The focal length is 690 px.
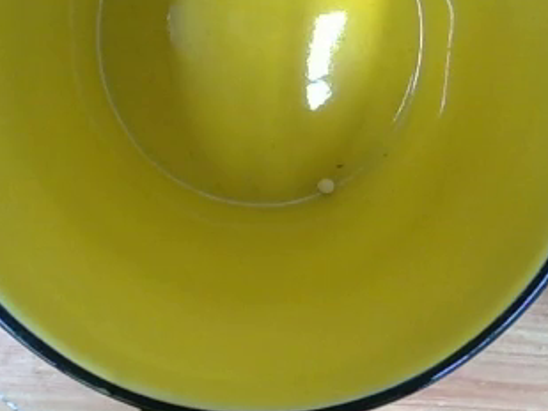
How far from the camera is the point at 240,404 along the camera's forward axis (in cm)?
9.6

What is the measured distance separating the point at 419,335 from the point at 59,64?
0.079 metres

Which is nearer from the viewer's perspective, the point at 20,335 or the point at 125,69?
the point at 20,335

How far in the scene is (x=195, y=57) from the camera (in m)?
0.154

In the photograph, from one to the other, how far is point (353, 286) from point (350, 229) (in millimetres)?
20

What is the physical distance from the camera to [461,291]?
10.0cm

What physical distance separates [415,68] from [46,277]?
88 millimetres

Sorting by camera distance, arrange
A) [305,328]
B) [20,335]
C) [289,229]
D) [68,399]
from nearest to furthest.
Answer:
[20,335] → [305,328] → [289,229] → [68,399]

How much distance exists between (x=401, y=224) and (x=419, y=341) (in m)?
0.032

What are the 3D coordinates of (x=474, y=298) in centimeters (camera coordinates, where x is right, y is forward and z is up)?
(2.9, 9.7, -1.3)

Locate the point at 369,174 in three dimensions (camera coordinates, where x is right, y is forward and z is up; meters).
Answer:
(0.021, 0.151, 0.006)

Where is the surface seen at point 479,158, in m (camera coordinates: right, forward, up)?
(0.033, 0.113, 0.007)

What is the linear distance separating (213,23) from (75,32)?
0.105 ft

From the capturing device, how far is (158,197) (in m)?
0.144

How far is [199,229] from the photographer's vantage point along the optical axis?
0.141 m

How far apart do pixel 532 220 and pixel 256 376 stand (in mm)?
45

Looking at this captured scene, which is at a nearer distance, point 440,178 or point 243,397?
point 243,397

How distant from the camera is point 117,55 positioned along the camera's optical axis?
14.8cm

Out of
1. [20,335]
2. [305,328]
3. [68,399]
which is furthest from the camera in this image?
[68,399]

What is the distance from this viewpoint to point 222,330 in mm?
111

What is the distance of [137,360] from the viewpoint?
0.325ft

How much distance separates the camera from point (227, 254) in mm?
135

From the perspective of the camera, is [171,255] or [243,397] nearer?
[243,397]
